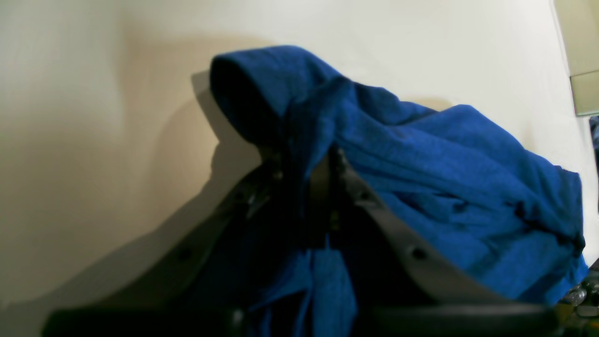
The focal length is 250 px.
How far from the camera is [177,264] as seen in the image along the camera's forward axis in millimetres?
59

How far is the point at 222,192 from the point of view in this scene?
0.387 feet

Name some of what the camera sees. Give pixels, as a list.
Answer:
- t-shirt [444,187]

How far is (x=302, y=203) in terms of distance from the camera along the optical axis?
100 mm

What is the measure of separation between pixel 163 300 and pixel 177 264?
0.033 feet

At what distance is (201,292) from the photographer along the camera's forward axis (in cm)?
5.8

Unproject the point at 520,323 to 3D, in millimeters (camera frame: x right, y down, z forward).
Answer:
(35, 25, 40)

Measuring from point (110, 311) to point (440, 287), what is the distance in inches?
2.43

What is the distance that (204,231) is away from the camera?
0.070 metres

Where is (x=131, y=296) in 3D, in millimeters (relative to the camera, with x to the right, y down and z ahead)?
(-35, 25, 51)

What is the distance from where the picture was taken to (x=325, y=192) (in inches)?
4.01

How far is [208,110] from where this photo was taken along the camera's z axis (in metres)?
0.115

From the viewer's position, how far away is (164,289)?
0.053 metres
